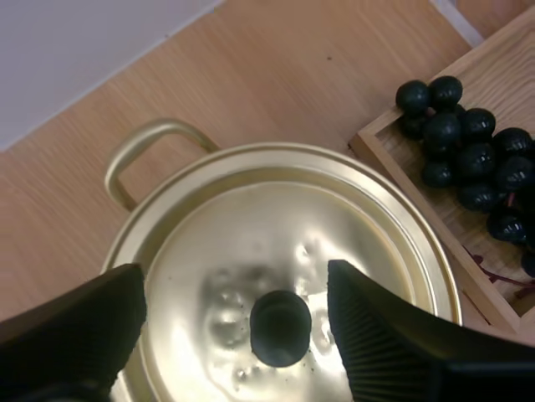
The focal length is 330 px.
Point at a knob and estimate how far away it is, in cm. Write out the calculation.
Pixel: (280, 327)
Endpoints: (280, 290), (280, 367)
Apparent span = 367 - 290 = 77 px
Real span ≈ 2.8 cm
Depth = focal length × real span / apparent span = 330 × 2.8 / 77 = 12.0 cm
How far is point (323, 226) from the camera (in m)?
0.158
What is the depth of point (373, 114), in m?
0.242
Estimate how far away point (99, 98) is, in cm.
24.1
